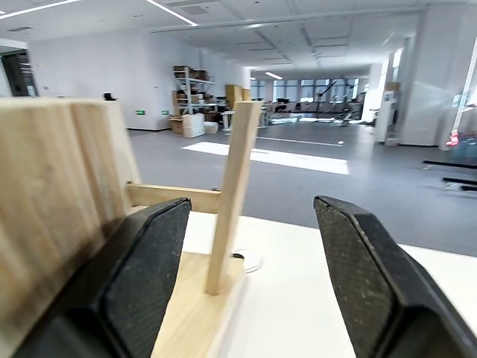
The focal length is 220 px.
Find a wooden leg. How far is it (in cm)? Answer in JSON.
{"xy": [247, 113], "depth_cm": 20.8}
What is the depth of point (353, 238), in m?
0.066
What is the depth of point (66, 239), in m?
0.062
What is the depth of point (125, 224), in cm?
7.3
